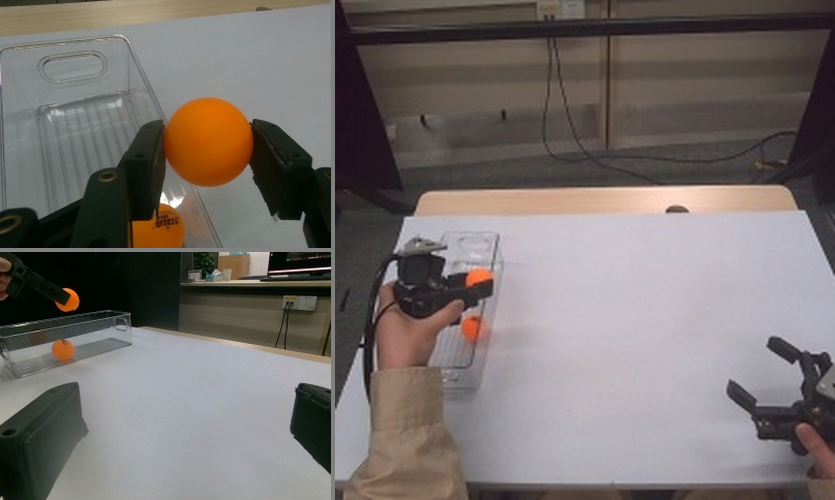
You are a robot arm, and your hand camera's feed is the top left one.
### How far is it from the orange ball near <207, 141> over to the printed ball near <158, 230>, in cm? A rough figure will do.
10 centimetres

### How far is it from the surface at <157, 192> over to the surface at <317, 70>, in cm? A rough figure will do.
36 centimetres

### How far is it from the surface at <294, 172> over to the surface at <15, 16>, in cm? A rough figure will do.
41 centimetres

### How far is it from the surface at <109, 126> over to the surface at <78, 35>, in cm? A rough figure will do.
14 centimetres

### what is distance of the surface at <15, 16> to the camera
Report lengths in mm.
334 millimetres

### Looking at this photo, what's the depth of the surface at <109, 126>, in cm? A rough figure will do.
23 centimetres

